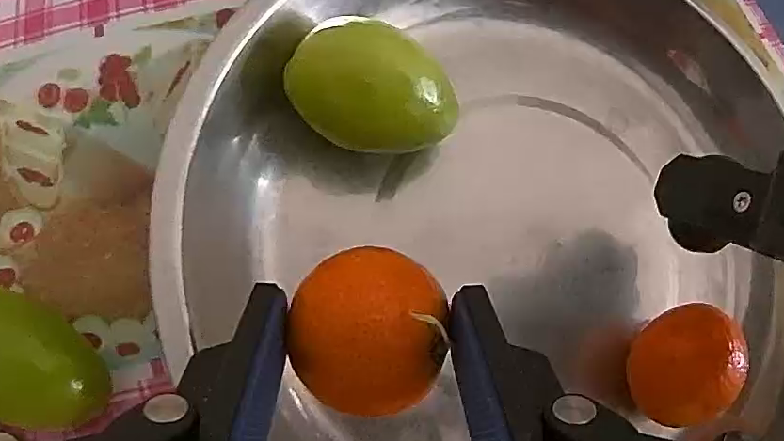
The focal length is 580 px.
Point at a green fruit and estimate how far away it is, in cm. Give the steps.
Location: (360, 77)
Edge pixels: (304, 39), (438, 140)
Span in the image = √((438 − 304)² + (140 − 39)²) = 168 px
Physical span ≈ 5.1 cm
Distance from the camera = focal length × physical span / span in the image = 580 × 5.1 / 168 = 17.6 cm
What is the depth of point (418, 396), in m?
0.114
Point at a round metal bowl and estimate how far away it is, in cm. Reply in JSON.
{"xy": [584, 69], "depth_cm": 21.8}
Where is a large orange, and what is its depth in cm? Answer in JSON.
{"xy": [364, 337], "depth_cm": 10.8}
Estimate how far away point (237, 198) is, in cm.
16.7
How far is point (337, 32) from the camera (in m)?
0.169
